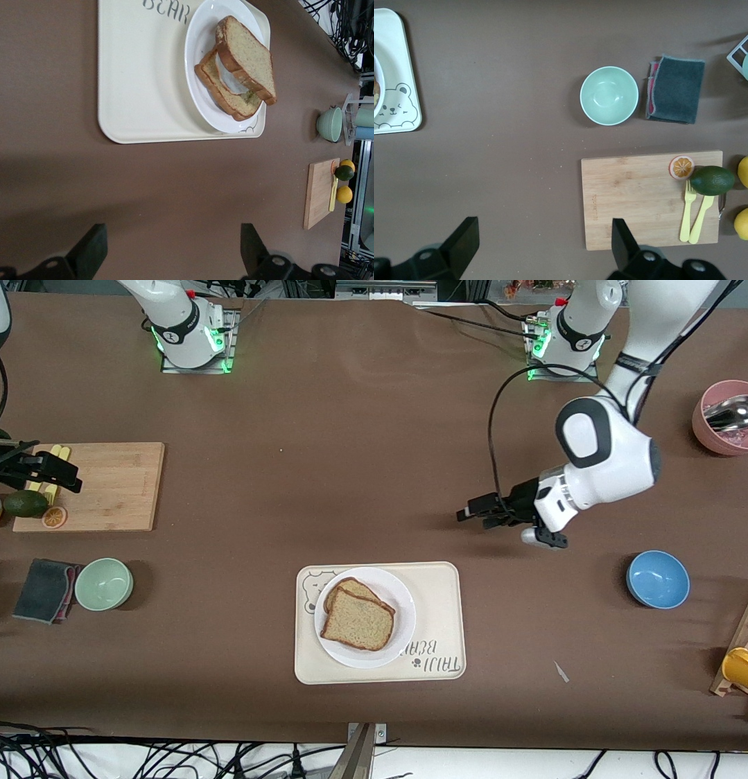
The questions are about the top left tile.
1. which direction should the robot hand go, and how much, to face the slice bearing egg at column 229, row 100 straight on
Right 8.0 centimeters and up 11.5 centimeters
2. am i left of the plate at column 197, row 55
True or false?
True
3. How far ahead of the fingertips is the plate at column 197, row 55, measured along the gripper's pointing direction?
22.2 centimeters
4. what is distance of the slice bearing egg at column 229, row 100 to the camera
39.0 centimeters
